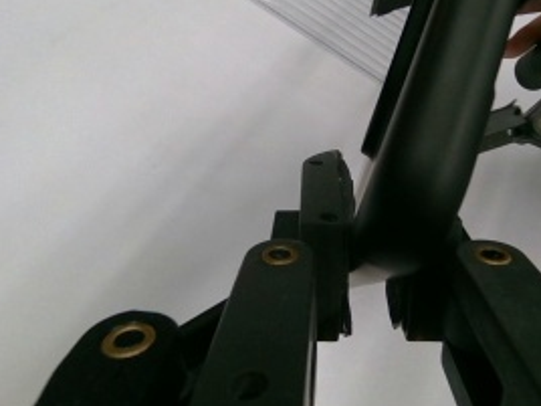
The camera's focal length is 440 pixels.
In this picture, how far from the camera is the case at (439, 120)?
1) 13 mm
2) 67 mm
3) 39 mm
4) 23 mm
2)
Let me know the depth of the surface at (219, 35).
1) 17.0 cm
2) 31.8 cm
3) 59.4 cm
2)
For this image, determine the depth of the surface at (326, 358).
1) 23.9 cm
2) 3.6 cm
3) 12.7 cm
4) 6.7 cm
1)
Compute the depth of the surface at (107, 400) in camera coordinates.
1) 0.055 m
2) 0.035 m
1)
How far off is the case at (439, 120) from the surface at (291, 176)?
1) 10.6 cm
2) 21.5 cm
2)
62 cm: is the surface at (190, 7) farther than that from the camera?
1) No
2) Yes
1)
